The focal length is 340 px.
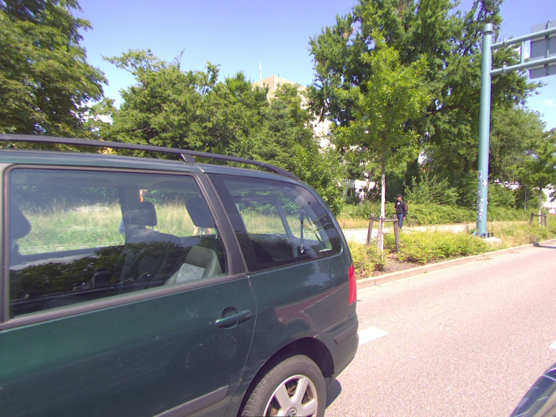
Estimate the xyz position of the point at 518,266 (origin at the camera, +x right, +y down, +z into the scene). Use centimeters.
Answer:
(606, 141, 873)

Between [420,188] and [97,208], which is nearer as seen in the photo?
[97,208]

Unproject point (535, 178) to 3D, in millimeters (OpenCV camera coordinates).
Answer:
(12876, -1449, 17324)

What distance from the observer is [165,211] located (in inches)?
63.0

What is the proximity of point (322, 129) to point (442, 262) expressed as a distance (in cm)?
439

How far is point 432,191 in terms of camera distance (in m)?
23.8

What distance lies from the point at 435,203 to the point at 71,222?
956 inches

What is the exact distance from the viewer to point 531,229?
1479cm

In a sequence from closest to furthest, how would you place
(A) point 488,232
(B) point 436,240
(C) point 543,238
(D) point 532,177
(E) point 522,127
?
(B) point 436,240
(A) point 488,232
(C) point 543,238
(D) point 532,177
(E) point 522,127

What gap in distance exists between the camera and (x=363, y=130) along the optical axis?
8.45 meters

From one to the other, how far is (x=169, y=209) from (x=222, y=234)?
1.81 m

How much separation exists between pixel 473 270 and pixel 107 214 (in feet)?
28.2

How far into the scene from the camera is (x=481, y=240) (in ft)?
33.9

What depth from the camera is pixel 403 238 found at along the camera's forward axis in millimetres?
9549

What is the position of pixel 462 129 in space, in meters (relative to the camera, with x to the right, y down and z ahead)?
(12.10, -5.03, 22.68)

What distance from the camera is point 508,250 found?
11563mm

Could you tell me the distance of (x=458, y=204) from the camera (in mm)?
25095

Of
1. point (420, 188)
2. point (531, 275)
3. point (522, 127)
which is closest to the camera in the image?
point (531, 275)

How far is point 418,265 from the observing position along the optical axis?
8.13 m

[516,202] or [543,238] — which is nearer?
[543,238]

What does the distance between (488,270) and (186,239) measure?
785 cm

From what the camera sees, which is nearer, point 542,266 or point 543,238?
point 542,266

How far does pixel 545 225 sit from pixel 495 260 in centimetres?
950
